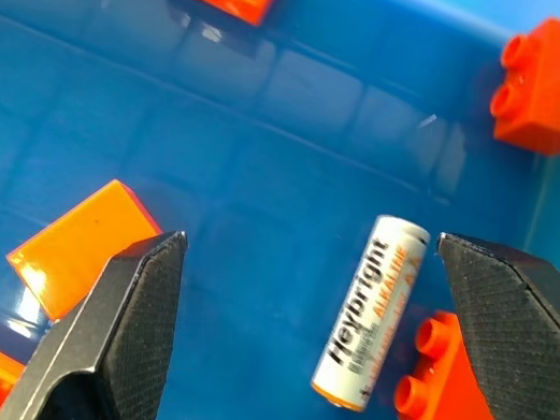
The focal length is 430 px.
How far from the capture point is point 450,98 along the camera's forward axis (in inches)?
5.64

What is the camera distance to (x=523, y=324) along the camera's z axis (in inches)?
2.95

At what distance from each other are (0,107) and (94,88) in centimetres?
2.8

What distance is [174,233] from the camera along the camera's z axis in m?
0.102

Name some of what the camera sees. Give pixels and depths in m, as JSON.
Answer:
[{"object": "battery", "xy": [371, 310], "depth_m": 0.118}]

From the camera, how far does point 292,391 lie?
0.119 metres

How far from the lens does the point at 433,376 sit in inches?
4.58

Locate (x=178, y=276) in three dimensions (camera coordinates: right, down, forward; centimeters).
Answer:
(-2.4, 1.6, 9.9)

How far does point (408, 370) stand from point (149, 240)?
3.31 inches

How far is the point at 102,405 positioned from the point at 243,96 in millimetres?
96

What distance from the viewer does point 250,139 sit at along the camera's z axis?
0.421 ft

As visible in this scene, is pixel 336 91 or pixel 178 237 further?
pixel 336 91

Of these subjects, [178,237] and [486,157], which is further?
[486,157]

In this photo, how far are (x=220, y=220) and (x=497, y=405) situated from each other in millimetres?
78

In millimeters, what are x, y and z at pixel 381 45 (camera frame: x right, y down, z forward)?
(33, -54, 141)

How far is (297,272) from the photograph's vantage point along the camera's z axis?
125mm

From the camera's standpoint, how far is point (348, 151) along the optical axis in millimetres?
135
